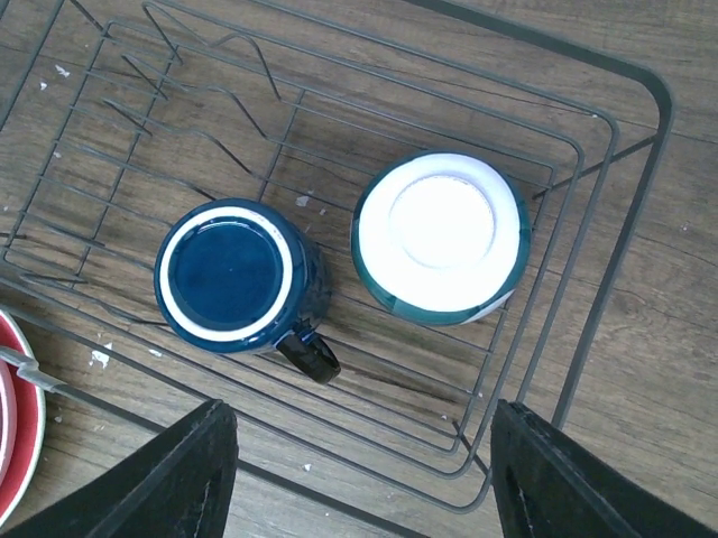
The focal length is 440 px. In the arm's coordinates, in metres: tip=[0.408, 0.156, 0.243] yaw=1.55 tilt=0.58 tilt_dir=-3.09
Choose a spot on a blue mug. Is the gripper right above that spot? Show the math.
Blue mug: at (242, 279)
Going straight down, the gripper lands at: (377, 363)
Gap right in the picture: about -0.068 m
Gap up in the picture: about 0.048 m
Picture right, in the arm's axes = (cos(yaw), sin(yaw)) = (cos(1.55), sin(1.55)) = (0.021, 1.000)
Picture up, in the arm's axes = (-sin(yaw), cos(yaw)) = (-1.000, 0.021)
Move = gap right * picture right + gap up * picture up = -0.068 * (0.021, 1.000) + 0.048 * (-1.000, 0.021) = (-0.049, -0.067) m
New position = tip + move = (0.408, 0.156) + (-0.049, -0.067) = (0.359, 0.089) m
Distance to move = sqrt((-0.049)^2 + (-0.067)^2) = 0.083 m
Lined up (within 0.02 m)? 0.083 >= 0.02, so no
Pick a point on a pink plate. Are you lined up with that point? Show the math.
Pink plate: at (28, 397)
Going straight down, the gripper lands at: (377, 363)
Gap right in the picture: about -0.244 m
Gap up in the picture: about -0.025 m
Picture right, in the arm's axes = (cos(yaw), sin(yaw)) = (cos(1.55), sin(1.55)) = (0.021, 1.000)
Picture up, in the arm's axes = (-sin(yaw), cos(yaw)) = (-1.000, 0.021)
Move = gap right * picture right + gap up * picture up = -0.244 * (0.021, 1.000) + (-0.025) * (-1.000, 0.021) = (0.020, -0.245) m
New position = tip + move = (0.408, 0.156) + (0.020, -0.245) = (0.428, -0.089) m
Distance to move = sqrt(0.020^2 + (-0.245)^2) = 0.246 m
Lined up (within 0.02 m)? 0.246 >= 0.02, so no
